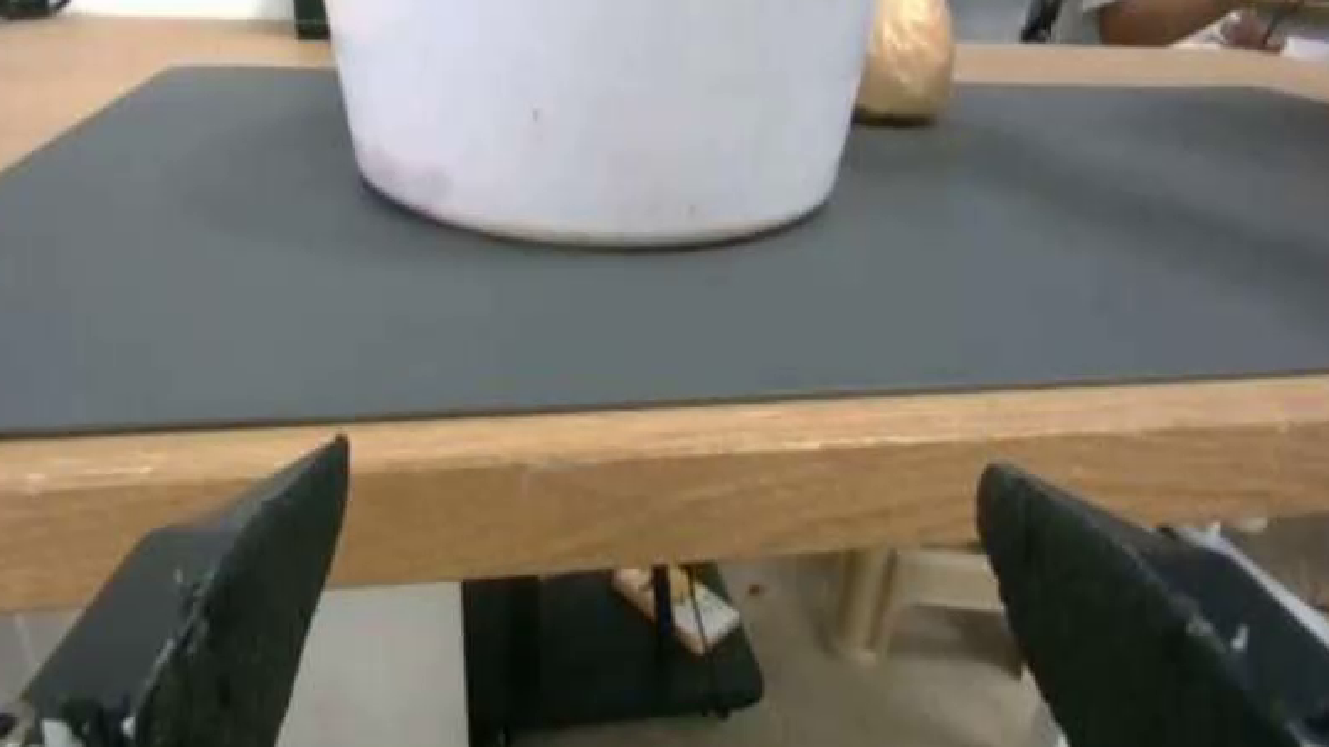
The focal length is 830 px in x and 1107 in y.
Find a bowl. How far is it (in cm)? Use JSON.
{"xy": [598, 51], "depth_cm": 24.5}
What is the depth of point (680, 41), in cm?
24.8
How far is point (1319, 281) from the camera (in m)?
0.307
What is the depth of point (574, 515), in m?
0.193
